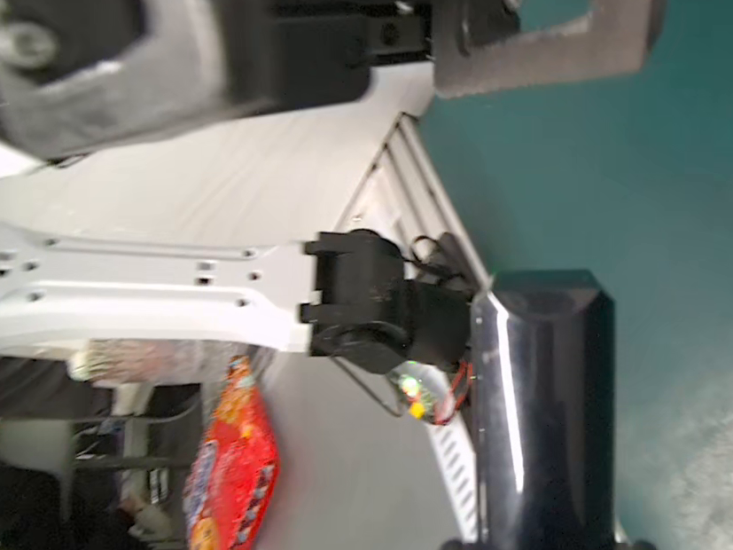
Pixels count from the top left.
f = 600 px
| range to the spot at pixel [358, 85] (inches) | 6.0 |
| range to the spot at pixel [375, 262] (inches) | 17.0 |
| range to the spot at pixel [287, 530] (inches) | 28.8 |
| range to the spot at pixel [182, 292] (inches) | 16.4 |
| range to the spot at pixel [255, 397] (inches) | 33.3 |
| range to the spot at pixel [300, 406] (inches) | 30.7 |
